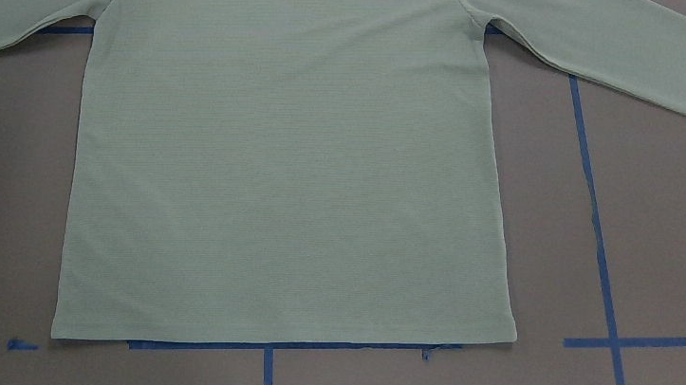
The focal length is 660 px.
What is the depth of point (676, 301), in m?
0.78
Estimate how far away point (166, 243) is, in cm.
79.4
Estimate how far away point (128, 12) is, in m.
0.90
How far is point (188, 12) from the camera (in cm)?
90.4
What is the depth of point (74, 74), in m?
0.87
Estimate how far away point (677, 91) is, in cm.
86.9
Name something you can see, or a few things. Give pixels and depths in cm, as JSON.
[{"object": "olive green long-sleeve shirt", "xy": [286, 125], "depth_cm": 85.2}]
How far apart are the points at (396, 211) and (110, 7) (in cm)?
46.4
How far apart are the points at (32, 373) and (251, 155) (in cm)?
34.9
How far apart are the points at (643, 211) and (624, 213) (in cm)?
2.4
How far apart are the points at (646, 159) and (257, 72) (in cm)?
50.7
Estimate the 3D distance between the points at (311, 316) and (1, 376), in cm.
35.3
